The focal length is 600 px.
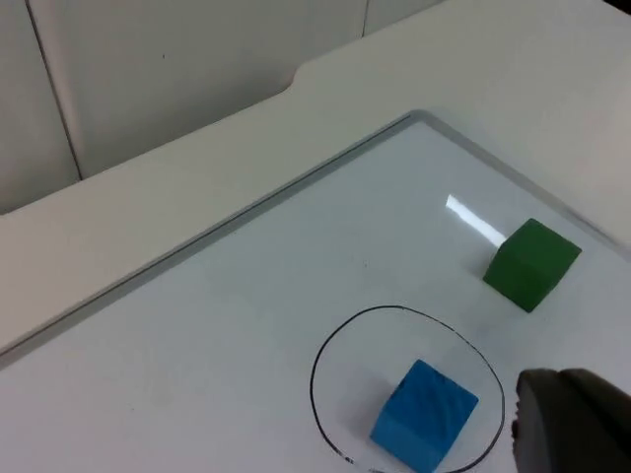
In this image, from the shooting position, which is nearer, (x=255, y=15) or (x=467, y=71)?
(x=255, y=15)

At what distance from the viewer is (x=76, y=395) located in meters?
0.444

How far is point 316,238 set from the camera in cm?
56.0

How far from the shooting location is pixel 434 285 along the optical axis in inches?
21.15

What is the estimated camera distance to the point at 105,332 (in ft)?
1.571

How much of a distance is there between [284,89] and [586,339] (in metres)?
0.455

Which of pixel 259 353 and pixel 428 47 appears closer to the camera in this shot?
pixel 259 353

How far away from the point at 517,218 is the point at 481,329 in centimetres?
14.5

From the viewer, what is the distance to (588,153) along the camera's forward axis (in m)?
0.680

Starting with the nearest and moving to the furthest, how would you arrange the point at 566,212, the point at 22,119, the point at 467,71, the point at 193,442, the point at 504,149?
the point at 193,442
the point at 22,119
the point at 566,212
the point at 504,149
the point at 467,71

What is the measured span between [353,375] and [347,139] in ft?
0.949

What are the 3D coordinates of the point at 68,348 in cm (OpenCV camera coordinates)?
(-19.2, 7.8, 46.8)

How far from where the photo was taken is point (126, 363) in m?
0.464

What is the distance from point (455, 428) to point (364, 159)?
1.058 ft

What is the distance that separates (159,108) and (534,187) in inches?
15.88

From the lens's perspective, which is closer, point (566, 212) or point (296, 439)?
point (296, 439)

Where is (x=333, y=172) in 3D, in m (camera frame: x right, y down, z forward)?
(0.015, -0.077, 0.620)

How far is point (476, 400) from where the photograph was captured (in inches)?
16.22

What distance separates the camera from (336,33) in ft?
2.507

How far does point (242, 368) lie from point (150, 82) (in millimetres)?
320

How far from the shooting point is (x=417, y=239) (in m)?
0.570

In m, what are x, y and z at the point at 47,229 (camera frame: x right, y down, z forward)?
(-0.243, -0.016, 0.545)

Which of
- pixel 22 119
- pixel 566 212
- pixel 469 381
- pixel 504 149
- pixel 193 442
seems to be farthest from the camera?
pixel 504 149
